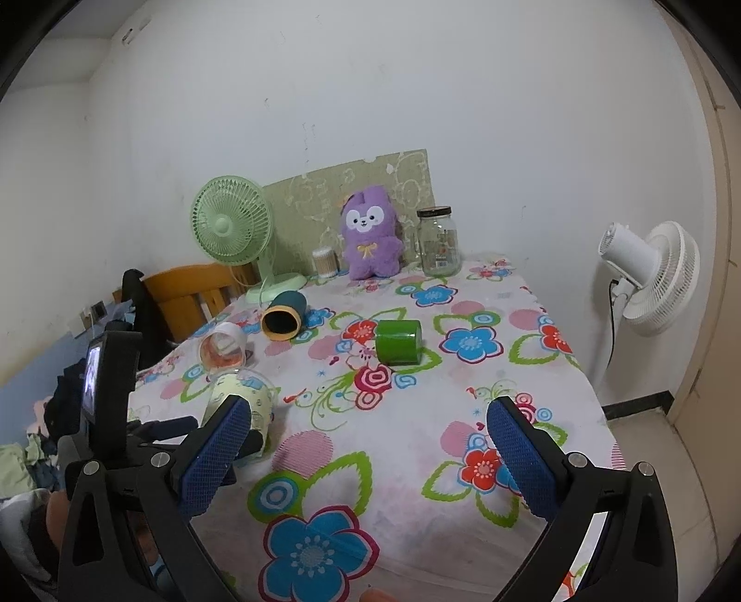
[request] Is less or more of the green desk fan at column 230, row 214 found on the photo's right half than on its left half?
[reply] less
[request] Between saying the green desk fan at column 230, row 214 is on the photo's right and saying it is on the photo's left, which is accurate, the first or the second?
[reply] the second
